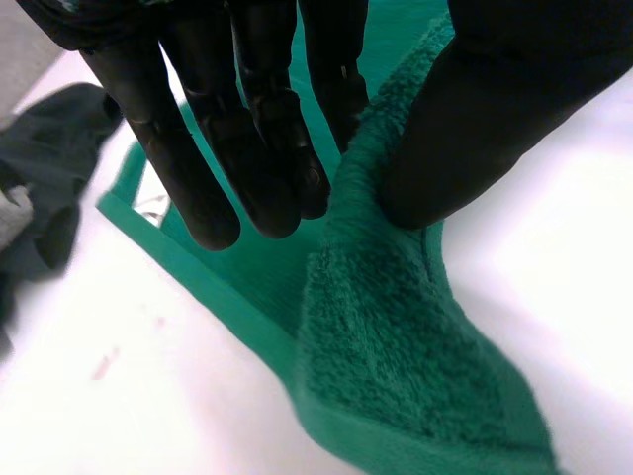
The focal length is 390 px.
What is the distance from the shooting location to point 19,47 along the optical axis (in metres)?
0.604

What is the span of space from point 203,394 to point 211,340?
3.0 cm

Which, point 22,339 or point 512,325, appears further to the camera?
point 22,339

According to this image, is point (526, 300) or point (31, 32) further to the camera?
point (31, 32)

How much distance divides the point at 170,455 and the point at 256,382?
6.2 cm

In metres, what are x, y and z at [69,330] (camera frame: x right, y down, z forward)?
(-0.184, 0.066, 0.286)

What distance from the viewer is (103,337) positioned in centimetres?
26.8

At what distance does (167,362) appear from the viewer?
0.238m

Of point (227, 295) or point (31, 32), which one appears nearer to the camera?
point (227, 295)

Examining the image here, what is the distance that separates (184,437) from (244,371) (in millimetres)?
48

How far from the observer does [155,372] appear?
0.238m

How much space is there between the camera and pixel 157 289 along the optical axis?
269 millimetres

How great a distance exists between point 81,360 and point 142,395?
2.66 inches

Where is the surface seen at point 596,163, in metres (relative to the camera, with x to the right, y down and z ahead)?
(0.140, -0.039, 0.193)

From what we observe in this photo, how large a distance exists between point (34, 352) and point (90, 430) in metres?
0.097

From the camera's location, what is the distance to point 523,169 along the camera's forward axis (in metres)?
0.205

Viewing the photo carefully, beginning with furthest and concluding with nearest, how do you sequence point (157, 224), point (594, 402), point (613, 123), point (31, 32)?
point (31, 32), point (157, 224), point (613, 123), point (594, 402)

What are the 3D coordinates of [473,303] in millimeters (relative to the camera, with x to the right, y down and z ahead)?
(75, 30, 186)

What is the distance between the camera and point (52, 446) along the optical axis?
245 millimetres

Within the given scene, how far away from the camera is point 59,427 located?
249 millimetres

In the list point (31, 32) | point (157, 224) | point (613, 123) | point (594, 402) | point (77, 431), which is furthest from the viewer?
point (31, 32)

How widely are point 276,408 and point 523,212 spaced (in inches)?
6.37

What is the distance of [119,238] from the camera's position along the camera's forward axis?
0.313m
